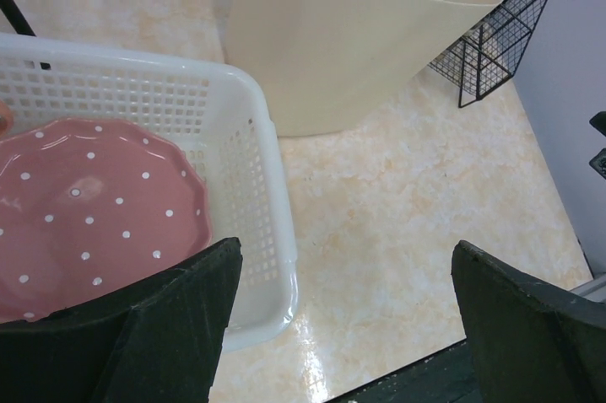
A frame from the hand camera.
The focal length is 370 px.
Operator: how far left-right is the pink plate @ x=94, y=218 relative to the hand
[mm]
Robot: left: 224 millimeters
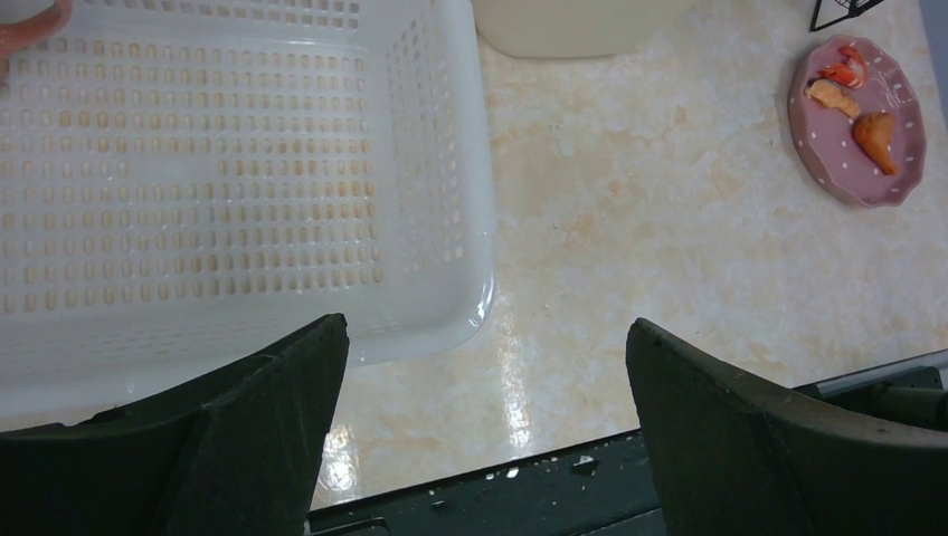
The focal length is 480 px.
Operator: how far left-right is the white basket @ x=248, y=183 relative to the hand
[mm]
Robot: left: 157 millimeters
